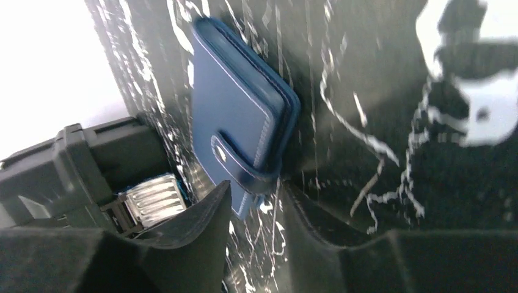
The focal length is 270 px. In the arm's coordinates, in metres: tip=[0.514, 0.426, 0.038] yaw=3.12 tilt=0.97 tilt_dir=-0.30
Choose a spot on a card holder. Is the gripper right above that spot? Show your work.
Card holder: pixel (245, 107)
Where the gripper would land: (256, 183)
Error right in the picture ~ -0.002 m
Error up in the picture ~ 0.049 m
Picture right, in the arm's axes = (cos(yaw), sin(yaw)) = (cos(3.12), sin(3.12)) = (-1.000, 0.022)
Picture up, in the arm's axes = (-sin(yaw), cos(yaw)) = (-0.022, -1.000)
Move = error right * picture right + error up * picture up = -0.002 * (-1.000, 0.022) + 0.049 * (-0.022, -1.000) = (0.001, -0.049) m
Target = tip + move = (0.514, 0.426) + (0.001, -0.049) = (0.515, 0.377) m
Distance to move = sqrt(0.001**2 + (-0.049)**2) = 0.049 m
Lined up (within 0.02 m)? 0.049 >= 0.02, so no
